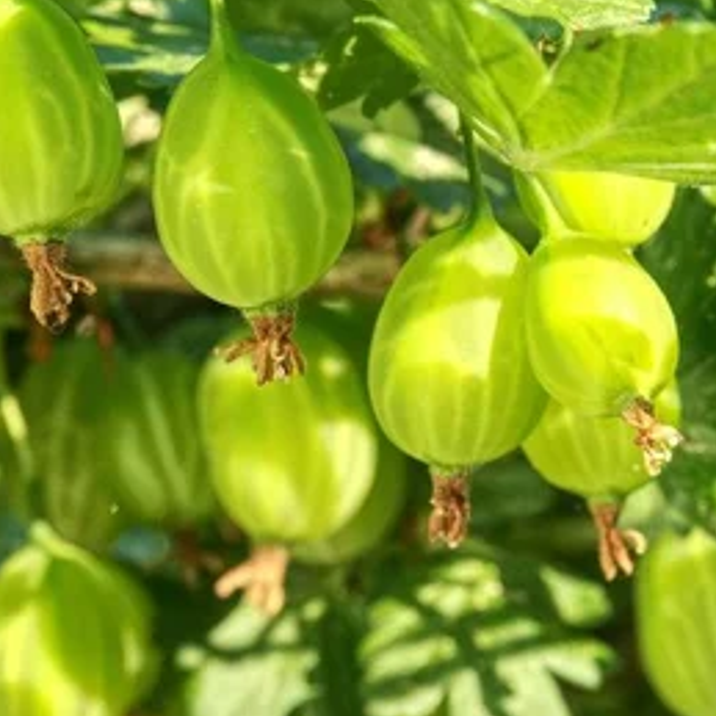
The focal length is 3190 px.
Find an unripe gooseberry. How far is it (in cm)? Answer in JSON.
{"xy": [250, 194], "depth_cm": 26.2}
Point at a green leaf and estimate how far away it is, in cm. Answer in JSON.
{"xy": [637, 95], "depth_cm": 24.6}
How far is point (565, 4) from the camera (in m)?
0.264
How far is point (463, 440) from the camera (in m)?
0.271
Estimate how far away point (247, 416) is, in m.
0.328
